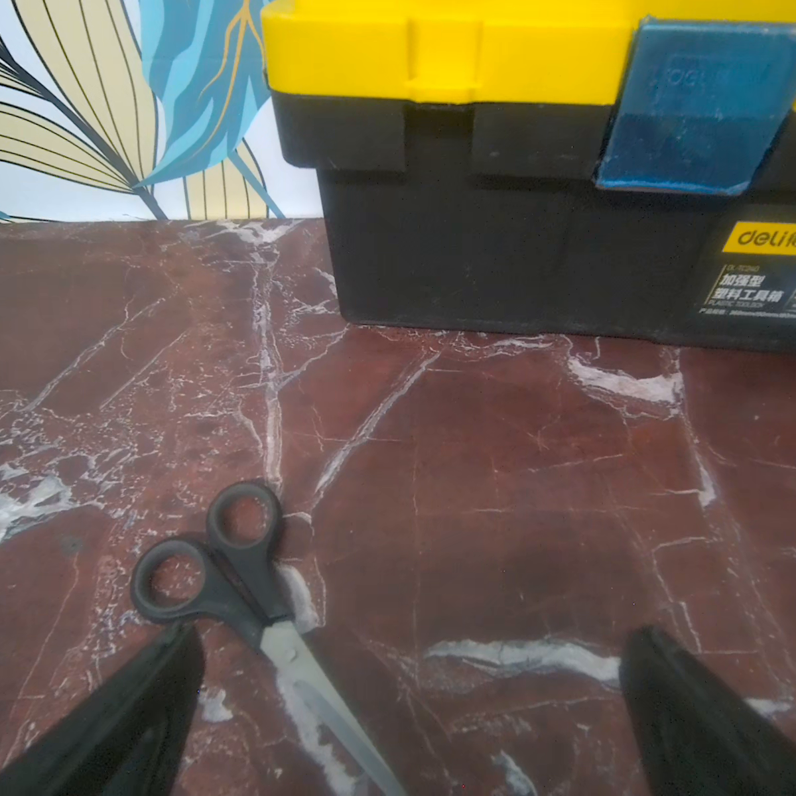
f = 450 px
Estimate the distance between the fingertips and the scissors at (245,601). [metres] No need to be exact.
About 0.11 m.

